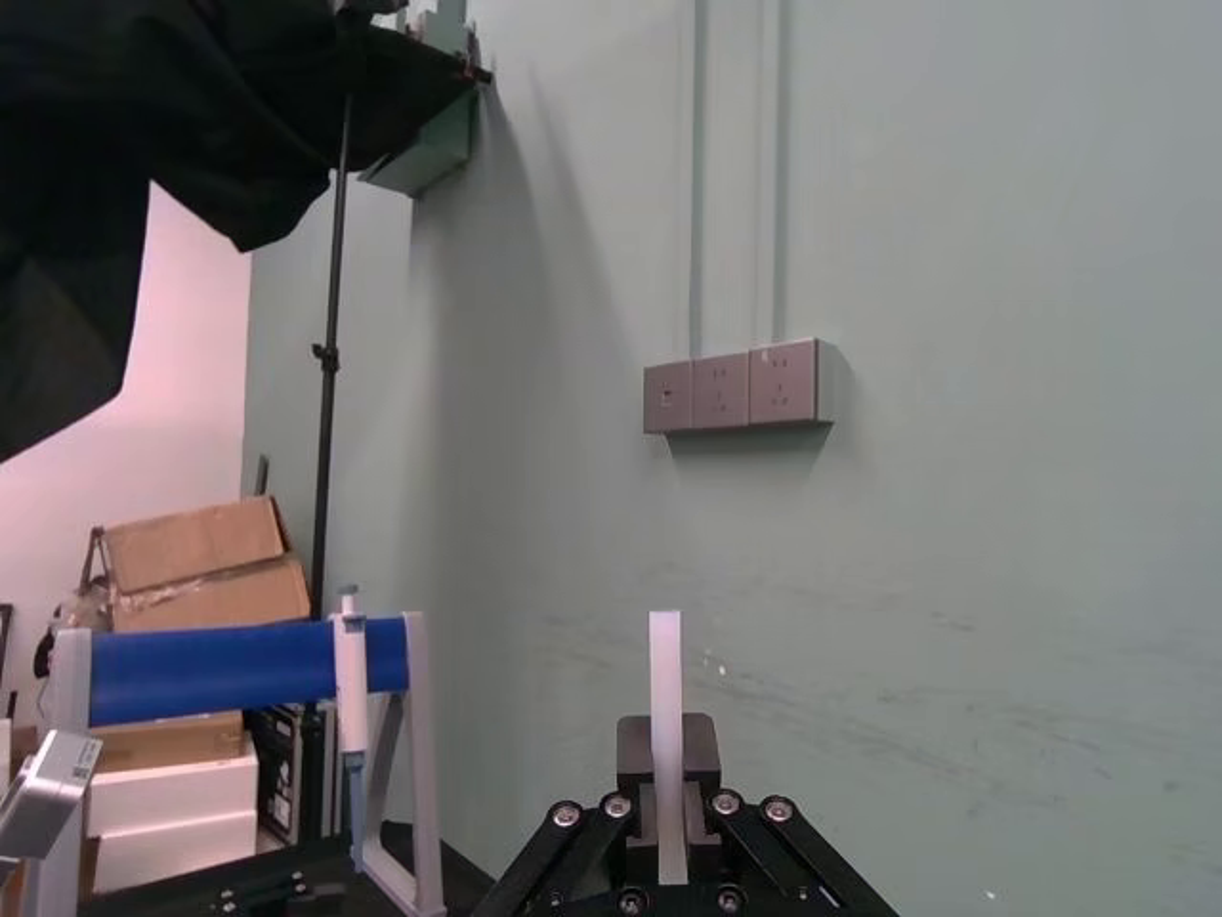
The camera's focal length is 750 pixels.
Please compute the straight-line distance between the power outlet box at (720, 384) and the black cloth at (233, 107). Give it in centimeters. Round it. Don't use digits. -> eighty-one centimetres
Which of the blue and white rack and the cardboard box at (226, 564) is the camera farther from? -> the cardboard box
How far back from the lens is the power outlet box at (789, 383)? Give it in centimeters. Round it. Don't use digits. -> eighty centimetres
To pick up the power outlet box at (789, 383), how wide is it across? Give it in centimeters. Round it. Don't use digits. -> nine centimetres
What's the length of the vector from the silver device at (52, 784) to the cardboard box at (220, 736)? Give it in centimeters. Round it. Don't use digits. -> one hundred fifty centimetres
